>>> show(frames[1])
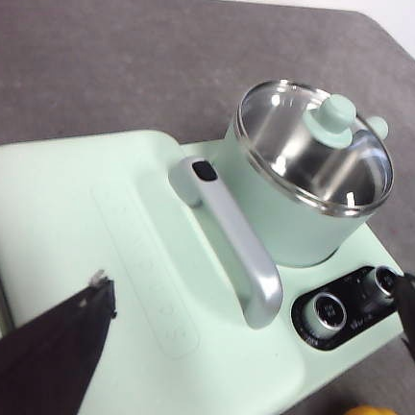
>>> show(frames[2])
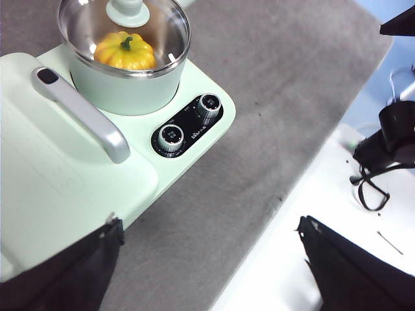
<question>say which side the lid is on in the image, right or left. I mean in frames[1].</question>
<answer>right</answer>
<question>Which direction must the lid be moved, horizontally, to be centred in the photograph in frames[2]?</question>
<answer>right</answer>
